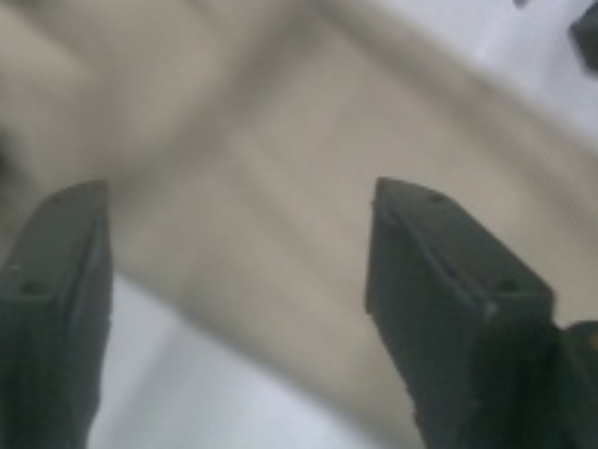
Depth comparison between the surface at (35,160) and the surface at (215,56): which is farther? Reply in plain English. The surface at (215,56) is more distant.
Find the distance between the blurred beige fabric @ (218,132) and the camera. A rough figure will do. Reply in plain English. The camera is 0.17m from the blurred beige fabric @ (218,132).
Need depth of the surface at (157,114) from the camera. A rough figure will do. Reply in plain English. Approximately 0.16m.
